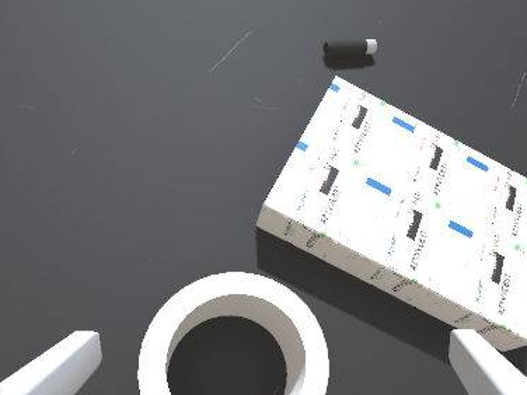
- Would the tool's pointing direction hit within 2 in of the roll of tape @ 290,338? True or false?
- False
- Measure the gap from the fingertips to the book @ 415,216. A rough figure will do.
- 9 in
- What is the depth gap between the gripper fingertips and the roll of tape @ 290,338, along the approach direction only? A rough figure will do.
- 5 in
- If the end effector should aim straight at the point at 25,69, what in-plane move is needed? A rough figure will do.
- Left 8 in, up 4 in
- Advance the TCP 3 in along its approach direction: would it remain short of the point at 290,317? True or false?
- True
